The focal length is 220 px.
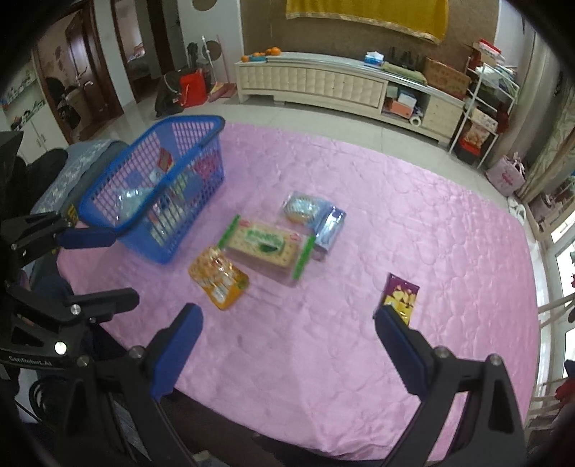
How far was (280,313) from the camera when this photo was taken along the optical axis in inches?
10.74

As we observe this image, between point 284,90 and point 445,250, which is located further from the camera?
point 284,90

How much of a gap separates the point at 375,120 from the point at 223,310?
1.60 meters

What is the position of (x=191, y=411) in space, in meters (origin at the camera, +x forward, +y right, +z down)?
(0.204, -0.128, 0.221)

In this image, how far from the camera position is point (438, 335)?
0.807 ft

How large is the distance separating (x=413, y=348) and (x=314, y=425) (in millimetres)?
223

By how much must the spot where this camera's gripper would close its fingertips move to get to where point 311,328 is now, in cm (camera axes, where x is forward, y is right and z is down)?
(13.4, 2.6, 7.1)

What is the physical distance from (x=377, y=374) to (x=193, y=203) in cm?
36.3

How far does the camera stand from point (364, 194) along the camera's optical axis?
1.243 feet

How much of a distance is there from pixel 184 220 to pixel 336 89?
1425 mm

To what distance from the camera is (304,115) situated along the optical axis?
1.33 m

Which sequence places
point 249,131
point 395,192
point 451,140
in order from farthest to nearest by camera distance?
point 451,140
point 249,131
point 395,192

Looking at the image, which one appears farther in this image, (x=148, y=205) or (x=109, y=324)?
(x=109, y=324)

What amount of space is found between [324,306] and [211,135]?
0.29 metres

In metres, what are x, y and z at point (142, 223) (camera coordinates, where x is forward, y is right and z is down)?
(0.222, -0.177, -0.023)

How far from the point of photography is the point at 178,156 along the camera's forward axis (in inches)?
15.49

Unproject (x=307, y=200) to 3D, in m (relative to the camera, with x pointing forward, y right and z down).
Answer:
(0.348, 0.030, -0.067)

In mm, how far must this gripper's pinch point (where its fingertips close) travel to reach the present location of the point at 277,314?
154

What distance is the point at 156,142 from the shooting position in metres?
0.34

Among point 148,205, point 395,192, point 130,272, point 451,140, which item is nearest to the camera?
point 148,205

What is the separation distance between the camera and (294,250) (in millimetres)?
301

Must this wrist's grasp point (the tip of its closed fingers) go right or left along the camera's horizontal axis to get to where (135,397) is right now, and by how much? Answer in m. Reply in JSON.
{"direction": "left", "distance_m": 0.049}

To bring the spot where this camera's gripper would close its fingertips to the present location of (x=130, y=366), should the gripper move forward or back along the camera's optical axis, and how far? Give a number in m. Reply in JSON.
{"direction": "back", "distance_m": 0.075}

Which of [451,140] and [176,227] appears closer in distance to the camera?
[176,227]

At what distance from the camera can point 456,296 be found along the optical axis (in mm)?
272

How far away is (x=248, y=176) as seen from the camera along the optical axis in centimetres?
40.6

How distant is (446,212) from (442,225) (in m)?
0.04
